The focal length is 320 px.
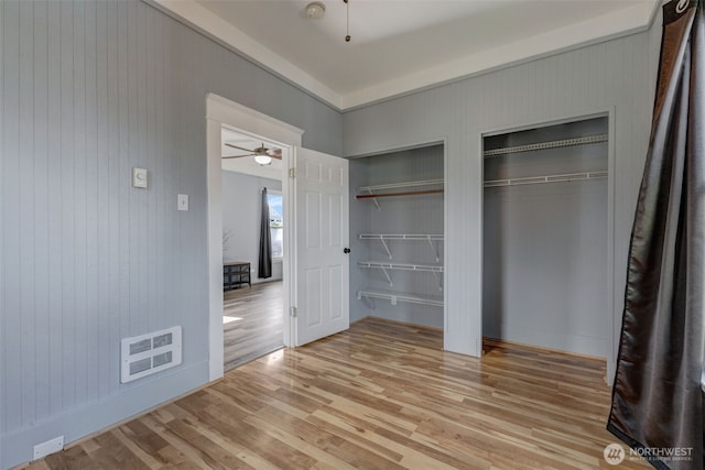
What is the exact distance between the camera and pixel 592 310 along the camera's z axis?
2859 millimetres

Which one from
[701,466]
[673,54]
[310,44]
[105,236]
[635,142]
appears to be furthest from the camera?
[310,44]

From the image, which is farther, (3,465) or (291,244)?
(291,244)

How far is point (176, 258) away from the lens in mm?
2234

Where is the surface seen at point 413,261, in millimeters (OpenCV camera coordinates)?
(763, 330, 3939)

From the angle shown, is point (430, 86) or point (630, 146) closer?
point (630, 146)

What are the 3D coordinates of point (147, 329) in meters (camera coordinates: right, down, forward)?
(-1.35, 0.62, 2.08)

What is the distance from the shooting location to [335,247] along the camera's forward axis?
3576 mm

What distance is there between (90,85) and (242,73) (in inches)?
45.4

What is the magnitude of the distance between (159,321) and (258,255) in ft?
17.9

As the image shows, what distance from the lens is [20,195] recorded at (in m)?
1.58

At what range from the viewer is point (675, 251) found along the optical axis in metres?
1.44

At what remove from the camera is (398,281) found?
13.3 feet

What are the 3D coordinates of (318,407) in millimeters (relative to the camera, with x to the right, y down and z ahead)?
(-223, 1147, 2094)

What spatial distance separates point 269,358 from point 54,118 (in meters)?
2.31

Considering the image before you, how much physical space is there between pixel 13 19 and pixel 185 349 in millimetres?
2081

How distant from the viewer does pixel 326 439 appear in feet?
5.83

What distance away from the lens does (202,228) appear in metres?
2.38

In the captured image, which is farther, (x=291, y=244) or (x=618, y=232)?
(x=291, y=244)

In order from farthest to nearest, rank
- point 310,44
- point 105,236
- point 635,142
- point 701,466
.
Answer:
point 310,44
point 635,142
point 105,236
point 701,466

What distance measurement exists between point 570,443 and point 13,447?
2873 mm

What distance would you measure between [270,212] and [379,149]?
4.92 meters

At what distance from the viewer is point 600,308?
2.83 meters
